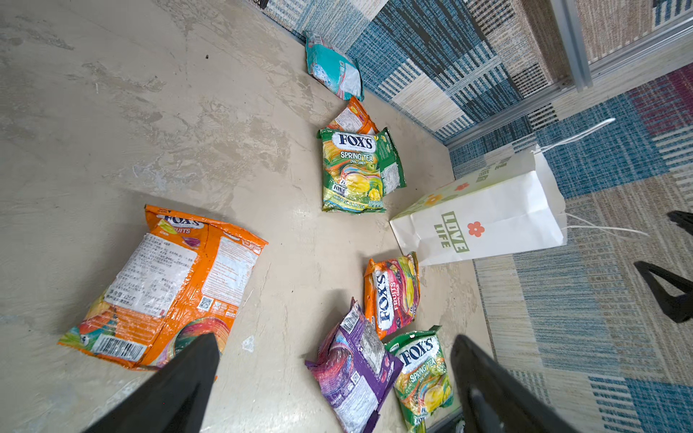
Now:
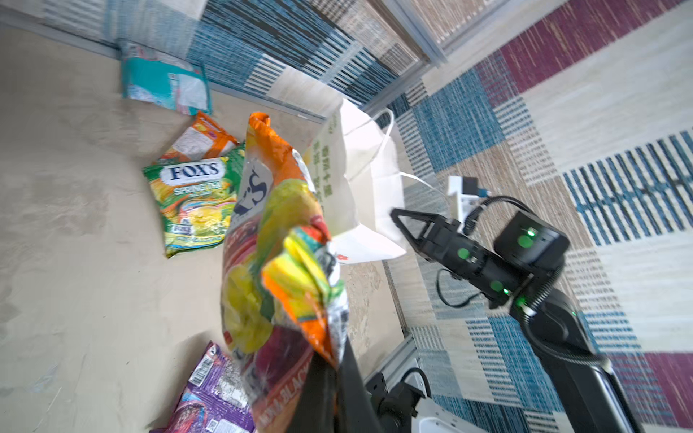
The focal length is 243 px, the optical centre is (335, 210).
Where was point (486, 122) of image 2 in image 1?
[640, 151]
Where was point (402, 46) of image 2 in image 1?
[541, 66]
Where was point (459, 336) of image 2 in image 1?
[577, 394]
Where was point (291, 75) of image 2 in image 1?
[421, 82]
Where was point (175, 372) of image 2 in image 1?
[322, 316]
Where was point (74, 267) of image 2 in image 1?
[267, 195]
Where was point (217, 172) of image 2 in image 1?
[370, 147]
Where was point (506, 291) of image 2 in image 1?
moved
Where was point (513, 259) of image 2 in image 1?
moved
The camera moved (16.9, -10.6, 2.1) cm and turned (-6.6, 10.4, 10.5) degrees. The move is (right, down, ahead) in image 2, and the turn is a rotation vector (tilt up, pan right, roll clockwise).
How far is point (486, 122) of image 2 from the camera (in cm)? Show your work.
Match in image 1: (640, 151)
Lens distortion: small
With the camera's turn undone = (640, 151) rotated by (6.6, -10.4, -10.5) degrees = (541, 89)
Shift in x = 541 - 486 = 55 px
Pixels from centre = 541 - 335 = 206 px
Depth = (focal length * move right - pixels from centre * move ahead) / shift = (243 * 16.9 - 206 * 2.1) / 55 = (4106.7 - 432.6) / 55 = 3674.1 / 55 = 66.8 cm
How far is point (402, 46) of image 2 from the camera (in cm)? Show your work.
Match in image 1: (541, 66)
Lens distortion: small, but non-square pixels can throw off triangulation
Depth by eye ≈ 67.5 cm
